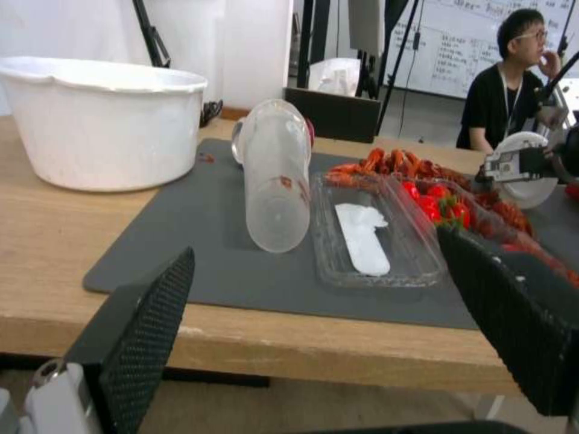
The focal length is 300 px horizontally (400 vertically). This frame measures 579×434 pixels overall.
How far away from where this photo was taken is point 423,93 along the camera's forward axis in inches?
100.73

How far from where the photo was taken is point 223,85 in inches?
29.13

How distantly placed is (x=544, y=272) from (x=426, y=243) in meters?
0.205

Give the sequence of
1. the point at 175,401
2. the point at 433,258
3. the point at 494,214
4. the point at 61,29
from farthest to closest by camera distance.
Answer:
1. the point at 175,401
2. the point at 61,29
3. the point at 494,214
4. the point at 433,258

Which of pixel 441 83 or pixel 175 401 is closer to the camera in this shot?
pixel 175 401

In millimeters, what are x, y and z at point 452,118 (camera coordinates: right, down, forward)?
(1576, -733, 2794)

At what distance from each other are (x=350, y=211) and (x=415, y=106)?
109.27 inches

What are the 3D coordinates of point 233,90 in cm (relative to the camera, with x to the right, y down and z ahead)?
(-14.0, -24.7, 74.1)

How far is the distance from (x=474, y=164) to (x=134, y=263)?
745mm

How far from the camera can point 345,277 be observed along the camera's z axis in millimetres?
238

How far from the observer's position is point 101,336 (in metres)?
0.072

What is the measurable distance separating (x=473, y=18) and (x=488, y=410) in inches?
90.97

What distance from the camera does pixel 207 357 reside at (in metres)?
0.192

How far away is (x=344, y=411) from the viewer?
1.059 meters

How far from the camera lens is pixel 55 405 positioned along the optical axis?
60 millimetres

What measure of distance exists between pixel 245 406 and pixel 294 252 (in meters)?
0.897

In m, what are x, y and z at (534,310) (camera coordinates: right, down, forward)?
(0.061, 0.017, 0.072)

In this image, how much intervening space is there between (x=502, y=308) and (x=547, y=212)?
52.8 cm

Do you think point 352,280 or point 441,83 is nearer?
point 352,280

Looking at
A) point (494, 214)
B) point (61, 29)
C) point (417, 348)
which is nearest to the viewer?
point (417, 348)

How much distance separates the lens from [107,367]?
0.217ft

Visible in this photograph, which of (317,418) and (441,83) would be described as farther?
(441,83)

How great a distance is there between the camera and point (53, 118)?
0.948ft
